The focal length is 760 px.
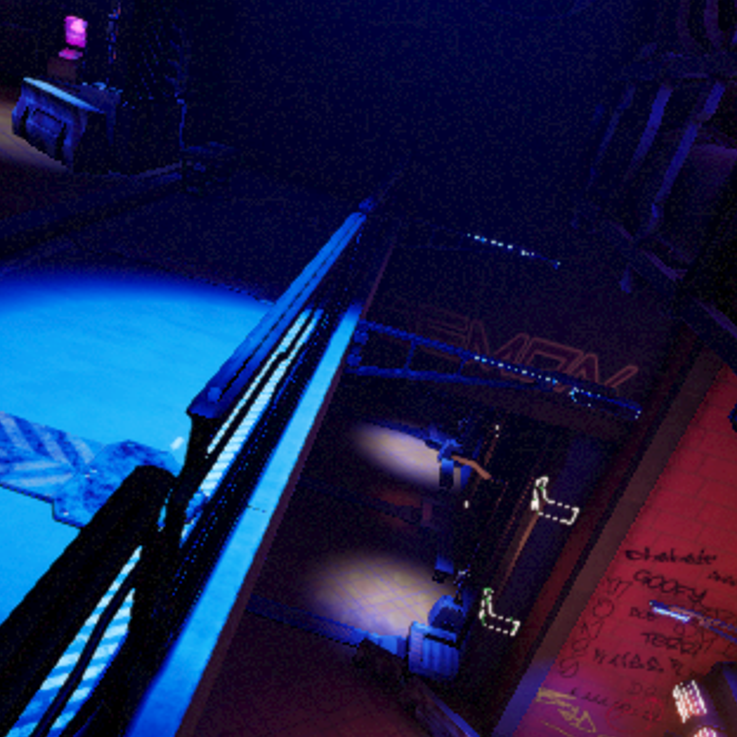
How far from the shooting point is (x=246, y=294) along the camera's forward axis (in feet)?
29.0

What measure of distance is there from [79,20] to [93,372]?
1375 centimetres

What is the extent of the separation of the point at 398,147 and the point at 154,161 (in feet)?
19.0

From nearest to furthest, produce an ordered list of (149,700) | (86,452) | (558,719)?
(149,700) < (86,452) < (558,719)

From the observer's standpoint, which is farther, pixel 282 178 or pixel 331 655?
pixel 331 655

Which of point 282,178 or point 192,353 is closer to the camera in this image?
point 192,353

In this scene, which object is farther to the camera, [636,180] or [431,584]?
[431,584]

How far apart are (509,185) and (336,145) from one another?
12.4 ft

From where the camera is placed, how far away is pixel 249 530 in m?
4.20

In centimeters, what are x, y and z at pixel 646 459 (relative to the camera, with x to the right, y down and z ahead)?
(571, 204, 1649)

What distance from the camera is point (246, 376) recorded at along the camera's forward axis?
119 inches

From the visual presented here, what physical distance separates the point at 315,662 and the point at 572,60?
1636cm

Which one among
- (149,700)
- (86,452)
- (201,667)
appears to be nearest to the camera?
(149,700)

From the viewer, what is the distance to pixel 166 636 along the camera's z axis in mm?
2964

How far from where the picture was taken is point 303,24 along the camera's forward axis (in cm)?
1695

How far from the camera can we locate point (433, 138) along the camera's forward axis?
1728 centimetres

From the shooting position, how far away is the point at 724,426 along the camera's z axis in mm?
16294

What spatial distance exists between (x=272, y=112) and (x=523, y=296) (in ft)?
22.3

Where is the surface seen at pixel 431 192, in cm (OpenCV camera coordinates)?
(122, -363, 1752)

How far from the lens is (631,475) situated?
1667 cm

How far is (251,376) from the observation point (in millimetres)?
3078

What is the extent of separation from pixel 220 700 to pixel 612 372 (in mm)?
12869

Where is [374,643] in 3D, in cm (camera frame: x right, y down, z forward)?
(14, 828, 2174)
